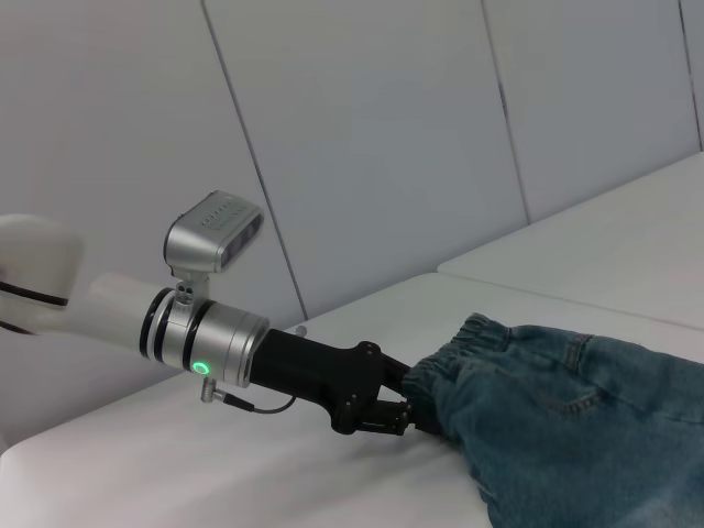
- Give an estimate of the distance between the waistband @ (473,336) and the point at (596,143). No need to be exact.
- ~682 mm
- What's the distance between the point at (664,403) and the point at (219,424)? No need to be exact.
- 413 mm
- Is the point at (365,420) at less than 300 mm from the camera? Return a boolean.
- false
